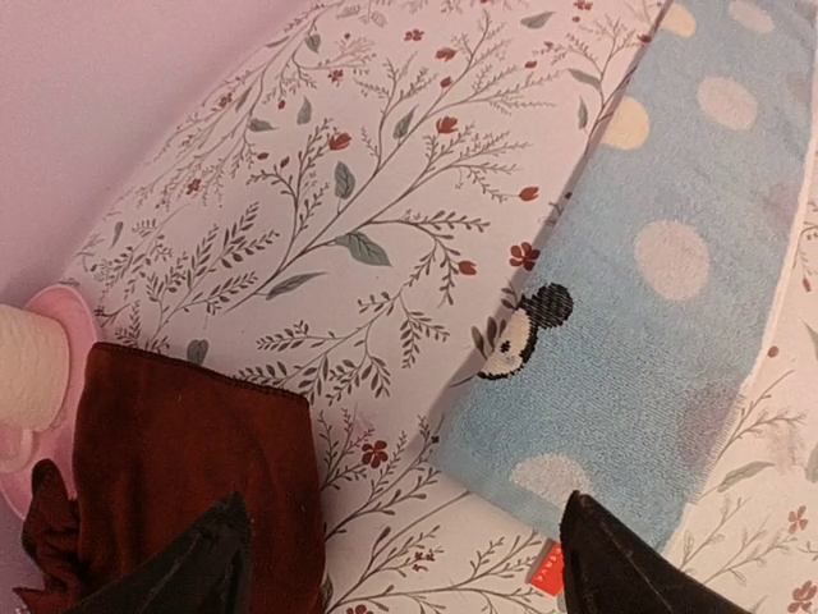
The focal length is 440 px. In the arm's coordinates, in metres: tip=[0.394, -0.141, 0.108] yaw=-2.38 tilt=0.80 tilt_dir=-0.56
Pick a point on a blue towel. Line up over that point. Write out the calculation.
Blue towel: pixel (606, 390)
Spot straight below the gripper: (461, 482)
Error right in the image: about 0.069 m
Error up in the image: about 0.039 m
Image right, in the arm's axes = (cos(yaw), sin(yaw)) = (cos(-2.38), sin(-2.38)) = (-0.724, -0.690)
Image up, in the arm's axes = (-sin(yaw), cos(yaw)) = (0.690, -0.724)
Move = error right * image right + error up * image up = 0.069 * (-0.724, -0.690) + 0.039 * (0.690, -0.724) = (-0.023, -0.076) m
New position = tip + move = (0.394, -0.141) + (-0.023, -0.076) = (0.371, -0.217) m
Distance to move = sqrt((-0.023)^2 + (-0.076)^2) = 0.079 m
Lined up before moving (within 0.02 m)? 0.079 >= 0.02, so no
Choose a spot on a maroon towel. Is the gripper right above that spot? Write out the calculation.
Maroon towel: pixel (174, 435)
Spot straight below the gripper: (461, 482)
Error right in the image: about -0.176 m
Error up in the image: about 0.016 m
Image right, in the arm's axes = (cos(yaw), sin(yaw)) = (cos(-2.38), sin(-2.38)) = (-0.724, -0.690)
Image up, in the arm's axes = (-sin(yaw), cos(yaw)) = (0.690, -0.724)
Move = error right * image right + error up * image up = -0.176 * (-0.724, -0.690) + 0.016 * (0.690, -0.724) = (0.138, 0.110) m
New position = tip + move = (0.394, -0.141) + (0.138, 0.110) = (0.532, -0.031) m
Distance to move = sqrt(0.138^2 + 0.110^2) = 0.176 m
Lined up (within 0.02 m)? 0.176 >= 0.02, so no
